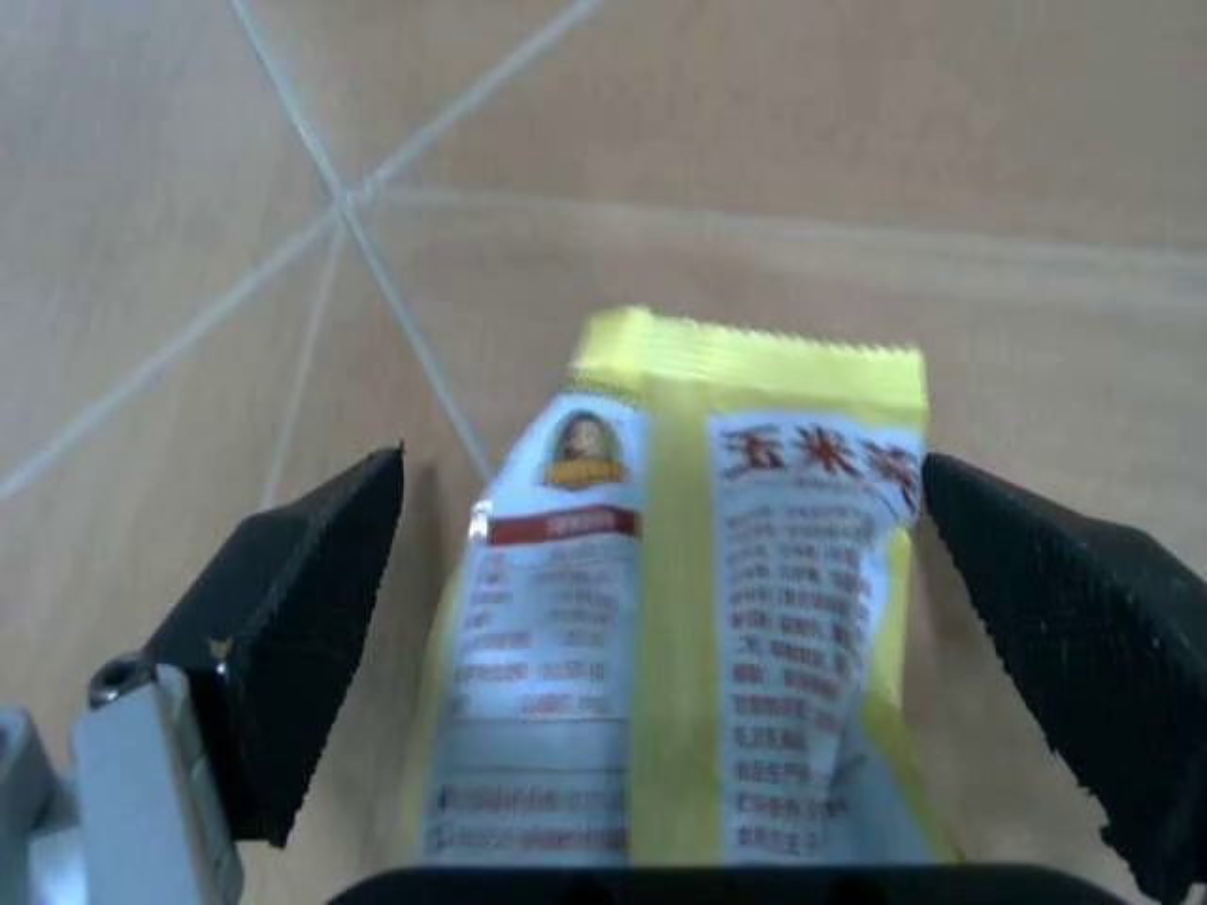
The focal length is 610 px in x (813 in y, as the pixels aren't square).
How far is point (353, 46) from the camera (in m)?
0.174
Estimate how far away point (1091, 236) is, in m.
0.134
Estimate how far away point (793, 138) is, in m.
0.149
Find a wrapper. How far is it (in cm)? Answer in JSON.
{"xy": [668, 641], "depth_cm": 10.8}
